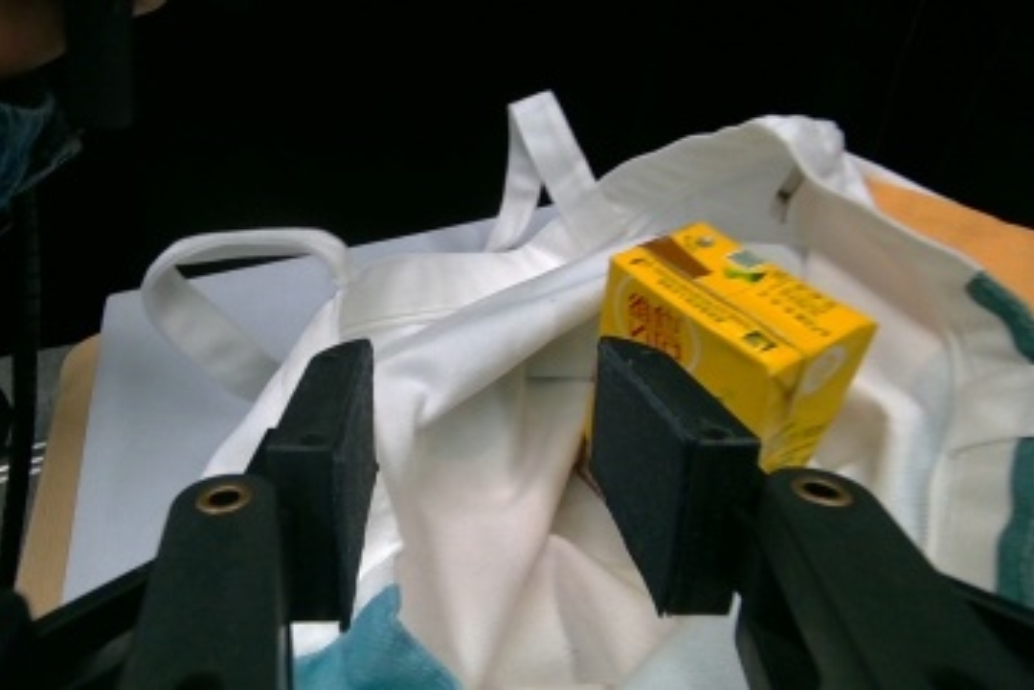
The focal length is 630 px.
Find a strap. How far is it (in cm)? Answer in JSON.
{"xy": [193, 323], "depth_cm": 25.1}
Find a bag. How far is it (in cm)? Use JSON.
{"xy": [504, 602], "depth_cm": 19.4}
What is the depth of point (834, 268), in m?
0.228
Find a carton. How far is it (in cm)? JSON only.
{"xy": [765, 337], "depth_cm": 16.0}
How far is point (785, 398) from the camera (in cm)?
16.2
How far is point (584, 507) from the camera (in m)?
0.247
